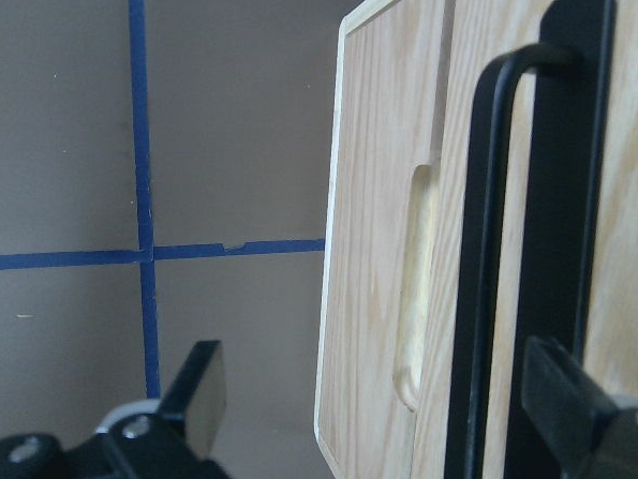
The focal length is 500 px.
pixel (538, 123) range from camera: 0.166 metres.
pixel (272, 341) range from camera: 0.400 metres.
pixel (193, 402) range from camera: 0.116 metres.
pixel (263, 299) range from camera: 0.392 metres.
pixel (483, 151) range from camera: 0.152 metres.
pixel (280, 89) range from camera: 0.368 metres.
